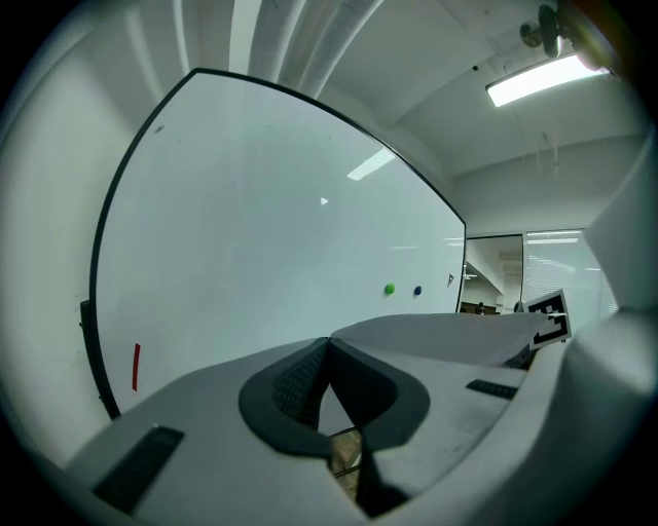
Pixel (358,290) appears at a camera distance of 13 in.
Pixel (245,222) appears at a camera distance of 9 in.
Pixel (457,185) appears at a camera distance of 89 in.
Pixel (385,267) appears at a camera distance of 15 in.
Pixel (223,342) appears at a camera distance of 9 in.
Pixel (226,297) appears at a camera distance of 9 in.
